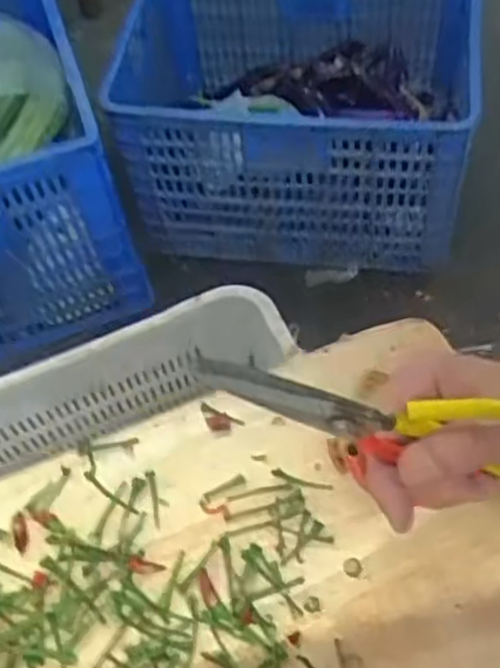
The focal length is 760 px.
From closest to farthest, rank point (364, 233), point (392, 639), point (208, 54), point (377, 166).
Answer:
point (392, 639) → point (377, 166) → point (364, 233) → point (208, 54)

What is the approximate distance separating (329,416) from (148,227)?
1.168 meters

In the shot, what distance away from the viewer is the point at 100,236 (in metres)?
1.324

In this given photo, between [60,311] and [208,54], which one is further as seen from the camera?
[208,54]

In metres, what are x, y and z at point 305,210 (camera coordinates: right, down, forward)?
(0.099, -0.217, 1.352)

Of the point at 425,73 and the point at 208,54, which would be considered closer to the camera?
the point at 425,73

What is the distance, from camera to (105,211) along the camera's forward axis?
50.60 inches

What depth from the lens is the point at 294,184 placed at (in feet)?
4.302

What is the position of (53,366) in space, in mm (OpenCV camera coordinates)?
(-269, 46, 1063)

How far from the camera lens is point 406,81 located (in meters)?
1.493

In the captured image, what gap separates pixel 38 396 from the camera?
1088mm

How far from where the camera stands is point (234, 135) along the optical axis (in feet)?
4.034

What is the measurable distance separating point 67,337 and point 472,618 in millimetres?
1201

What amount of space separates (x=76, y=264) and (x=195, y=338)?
323mm

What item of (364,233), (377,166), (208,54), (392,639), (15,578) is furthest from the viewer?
(208,54)

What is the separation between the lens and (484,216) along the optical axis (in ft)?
4.882

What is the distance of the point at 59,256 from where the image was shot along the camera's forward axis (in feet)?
4.252

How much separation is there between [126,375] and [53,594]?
2.402 ft

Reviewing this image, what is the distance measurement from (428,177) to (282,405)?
0.984m

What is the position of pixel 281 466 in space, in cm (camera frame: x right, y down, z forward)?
(1.8, 7.7, 43.8)

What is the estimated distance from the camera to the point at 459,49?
137.8 cm

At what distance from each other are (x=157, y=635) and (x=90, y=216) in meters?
0.967

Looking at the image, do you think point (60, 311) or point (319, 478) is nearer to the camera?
point (319, 478)
